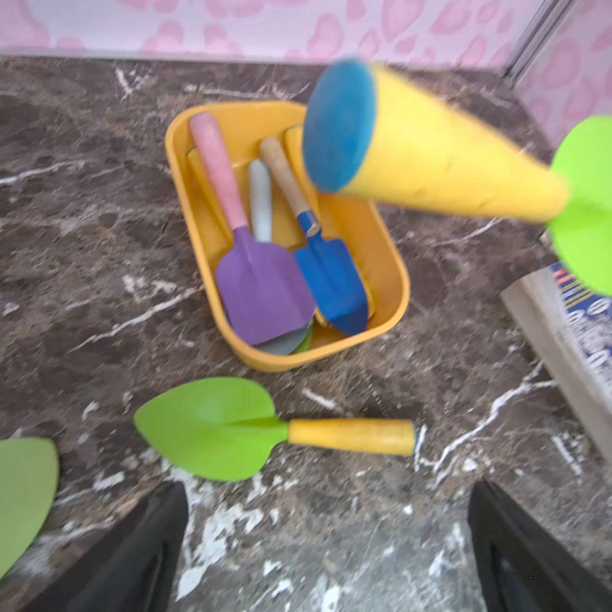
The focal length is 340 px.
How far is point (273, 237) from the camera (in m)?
0.349
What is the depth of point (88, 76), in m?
0.381
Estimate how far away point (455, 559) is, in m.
0.276
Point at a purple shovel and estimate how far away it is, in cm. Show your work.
Position in the image: (268, 300)
Edge pixels: (190, 132), (283, 334)
Apparent span = sqrt((283 - 190)^2 + (334 - 132)^2) = 222 px
Real span ≈ 18.7 cm
Distance from the camera = focal length * real span / apparent span = 340 * 18.7 / 222 = 28.6 cm
